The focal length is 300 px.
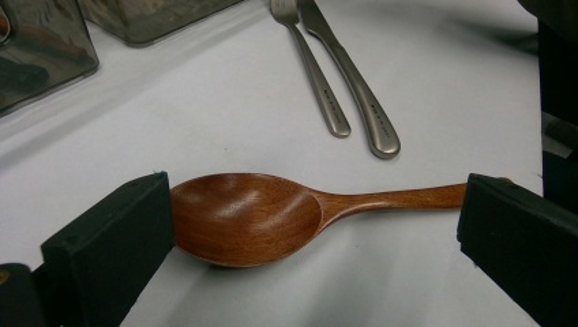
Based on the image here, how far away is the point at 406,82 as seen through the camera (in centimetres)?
22.7

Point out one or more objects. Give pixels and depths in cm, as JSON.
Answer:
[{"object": "wooden spoon", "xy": [252, 217], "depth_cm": 11.8}]

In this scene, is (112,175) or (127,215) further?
(112,175)

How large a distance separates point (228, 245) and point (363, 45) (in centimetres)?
21.2

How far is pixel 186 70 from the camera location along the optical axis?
191mm

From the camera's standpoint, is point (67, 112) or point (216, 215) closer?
point (216, 215)

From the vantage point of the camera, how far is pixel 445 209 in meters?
0.15

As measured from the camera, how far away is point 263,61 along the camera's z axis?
0.21 m

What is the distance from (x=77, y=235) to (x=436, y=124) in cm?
20.6

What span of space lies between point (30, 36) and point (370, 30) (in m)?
0.25

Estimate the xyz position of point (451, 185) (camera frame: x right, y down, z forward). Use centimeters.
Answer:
(8.7, 1.2, 15.7)

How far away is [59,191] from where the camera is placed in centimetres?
12.7

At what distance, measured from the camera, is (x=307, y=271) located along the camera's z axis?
0.12 metres

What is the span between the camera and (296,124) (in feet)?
0.58

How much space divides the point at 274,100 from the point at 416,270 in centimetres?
12.3

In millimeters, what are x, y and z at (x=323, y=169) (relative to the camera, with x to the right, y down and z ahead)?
(18, 3, 158)

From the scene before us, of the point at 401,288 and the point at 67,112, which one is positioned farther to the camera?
the point at 67,112

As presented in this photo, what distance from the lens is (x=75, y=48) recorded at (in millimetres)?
159
